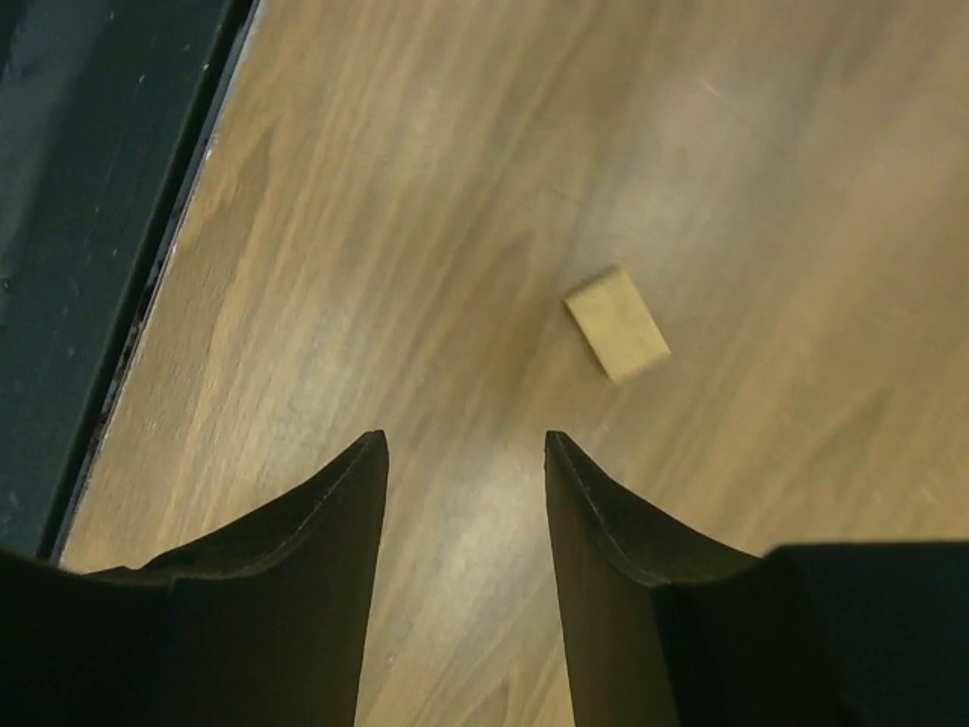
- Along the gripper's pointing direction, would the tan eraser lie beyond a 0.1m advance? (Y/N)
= N
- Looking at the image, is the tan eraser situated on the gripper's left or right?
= right
